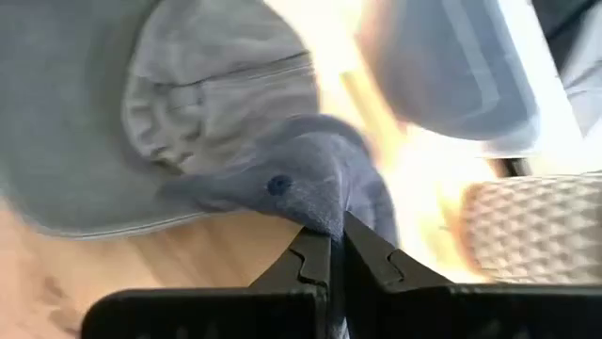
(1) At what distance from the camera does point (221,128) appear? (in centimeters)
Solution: 22.7 centimeters
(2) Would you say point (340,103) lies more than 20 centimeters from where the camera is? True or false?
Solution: True
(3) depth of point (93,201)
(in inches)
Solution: 7.5 inches
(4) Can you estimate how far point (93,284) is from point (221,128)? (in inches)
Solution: 5.3 inches
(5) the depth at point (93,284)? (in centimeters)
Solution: 19.8 centimeters
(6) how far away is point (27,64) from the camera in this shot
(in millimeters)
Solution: 176 millimeters
